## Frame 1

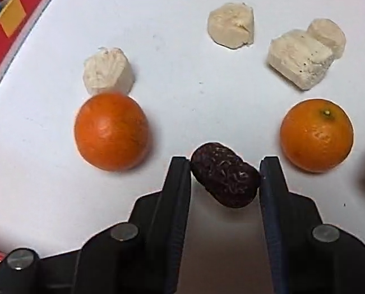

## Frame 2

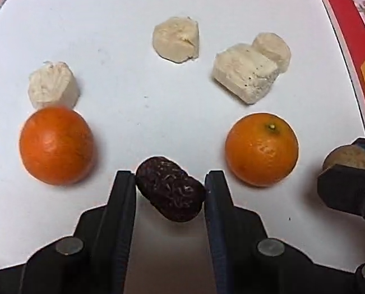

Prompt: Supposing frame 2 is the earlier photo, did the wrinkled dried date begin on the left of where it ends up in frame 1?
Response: yes

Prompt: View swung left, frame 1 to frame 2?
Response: no

